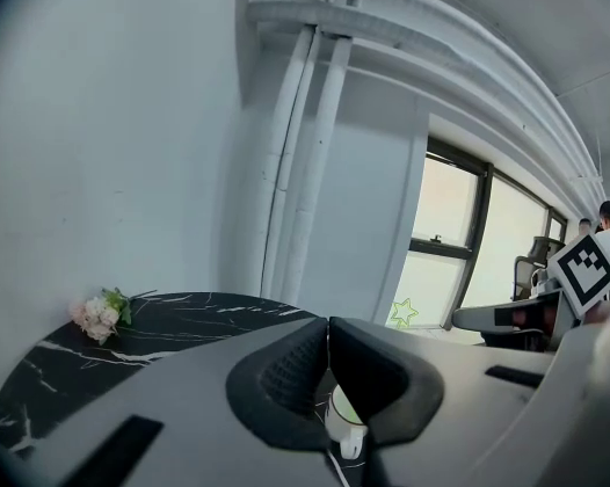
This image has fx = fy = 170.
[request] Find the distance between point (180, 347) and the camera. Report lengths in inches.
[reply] Approximately 13.1 in.
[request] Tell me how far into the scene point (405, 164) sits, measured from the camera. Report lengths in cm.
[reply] 91.5 cm or so.
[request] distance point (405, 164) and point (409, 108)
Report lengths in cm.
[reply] Roughly 39.6 cm in a straight line.
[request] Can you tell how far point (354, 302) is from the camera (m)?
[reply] Its depth is about 1.131 m.
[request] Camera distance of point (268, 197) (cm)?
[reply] Somewhere near 77.1 cm.
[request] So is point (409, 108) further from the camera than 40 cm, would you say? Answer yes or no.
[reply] yes
